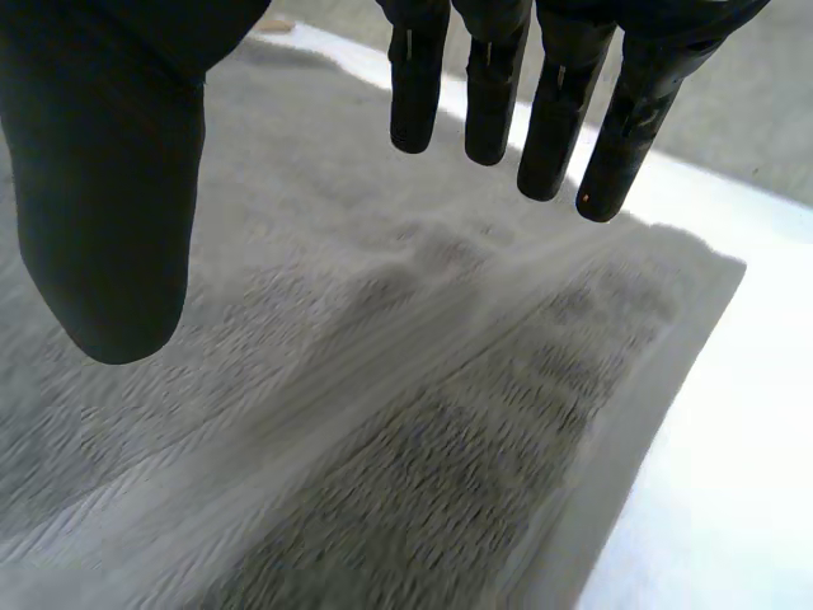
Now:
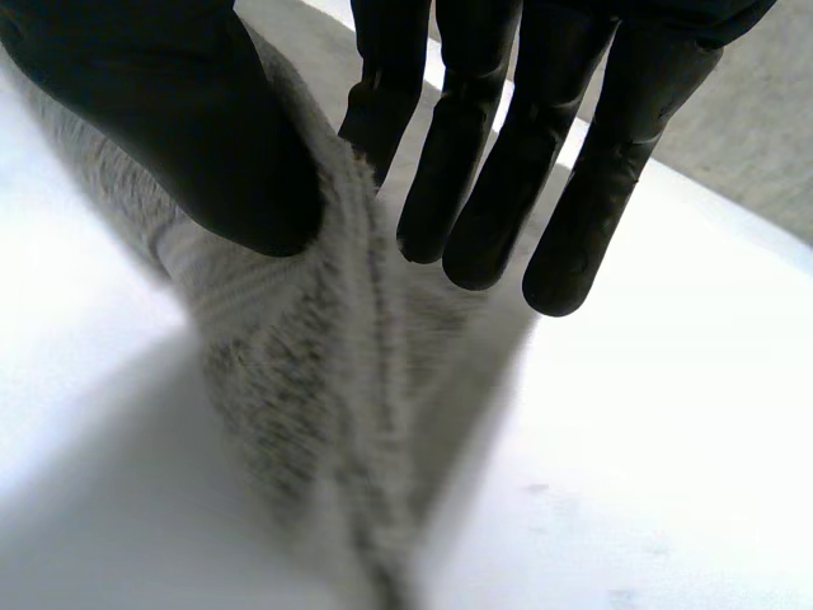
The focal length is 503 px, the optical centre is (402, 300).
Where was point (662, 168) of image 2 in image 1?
[792, 207]
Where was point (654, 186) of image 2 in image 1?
[787, 233]
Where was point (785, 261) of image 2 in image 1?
out of view
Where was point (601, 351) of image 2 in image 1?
[756, 448]
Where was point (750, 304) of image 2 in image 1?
out of view
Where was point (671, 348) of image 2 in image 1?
out of view
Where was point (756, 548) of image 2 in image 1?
out of view
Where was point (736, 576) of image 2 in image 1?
out of view
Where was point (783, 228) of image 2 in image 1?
out of view
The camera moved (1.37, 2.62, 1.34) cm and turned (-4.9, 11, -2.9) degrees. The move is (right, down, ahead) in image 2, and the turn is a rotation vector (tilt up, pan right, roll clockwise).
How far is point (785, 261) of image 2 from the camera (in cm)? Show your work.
Match in image 1: out of view, so can't triangulate
Depth: about 46.2 cm
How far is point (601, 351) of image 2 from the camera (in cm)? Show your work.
Match in image 1: (756, 448)
Lens distortion: small
Corrected for the turn = (756, 448) rotated by (4.9, -11, 2.9) degrees = (616, 403)
Shift in y = 403 - 351 = 52 px
Pixels from centre = 403 - 300 = 103 px
Depth = (focal length * move down - pixels from centre * move ahead) / shift = (503 * 2.62 - 103 * 1.34) / 52 = (1317.86 - 138.02) / 52 = 1179.84 / 52 = 22.7 cm
